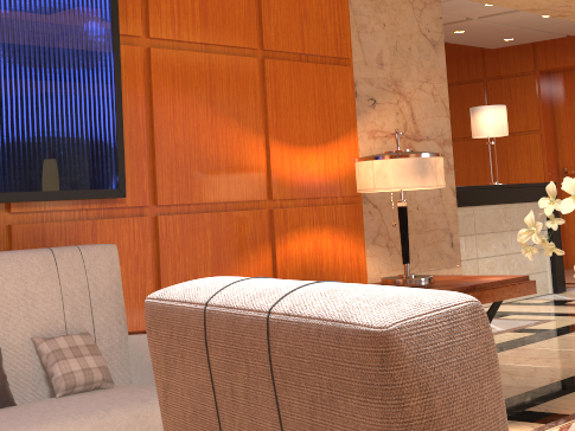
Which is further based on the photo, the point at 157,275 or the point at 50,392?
the point at 157,275

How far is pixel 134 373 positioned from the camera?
172 inches

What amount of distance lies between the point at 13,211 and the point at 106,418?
1.05 m

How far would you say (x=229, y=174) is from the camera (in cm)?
531

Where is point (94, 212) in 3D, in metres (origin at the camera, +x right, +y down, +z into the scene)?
(-0.86, -0.01, 4.70)

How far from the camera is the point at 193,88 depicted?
5144 mm

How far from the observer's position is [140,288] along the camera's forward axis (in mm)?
4857

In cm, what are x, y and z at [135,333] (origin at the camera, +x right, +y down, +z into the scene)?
(-62, 48, 440)

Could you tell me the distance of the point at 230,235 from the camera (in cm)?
530

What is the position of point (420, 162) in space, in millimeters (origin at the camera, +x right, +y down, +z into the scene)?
(655, -261, 5198)

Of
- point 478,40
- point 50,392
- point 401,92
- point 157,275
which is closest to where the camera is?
point 50,392

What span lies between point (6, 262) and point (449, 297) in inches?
132

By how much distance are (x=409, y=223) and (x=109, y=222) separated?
2368 millimetres

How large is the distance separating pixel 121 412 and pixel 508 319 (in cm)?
580

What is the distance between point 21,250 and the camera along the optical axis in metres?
4.13

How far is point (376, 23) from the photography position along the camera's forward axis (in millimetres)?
6373

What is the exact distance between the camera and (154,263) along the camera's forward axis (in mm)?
4953

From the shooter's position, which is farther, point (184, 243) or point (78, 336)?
point (184, 243)

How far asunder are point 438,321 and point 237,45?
4609mm

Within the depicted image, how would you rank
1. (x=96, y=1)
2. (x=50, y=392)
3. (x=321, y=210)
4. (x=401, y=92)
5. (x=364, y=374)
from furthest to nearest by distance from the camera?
(x=401, y=92) → (x=321, y=210) → (x=96, y=1) → (x=50, y=392) → (x=364, y=374)

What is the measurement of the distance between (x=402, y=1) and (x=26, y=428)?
157 inches

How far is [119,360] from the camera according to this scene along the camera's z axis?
14.2 ft

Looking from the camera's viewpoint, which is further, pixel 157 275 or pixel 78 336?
pixel 157 275
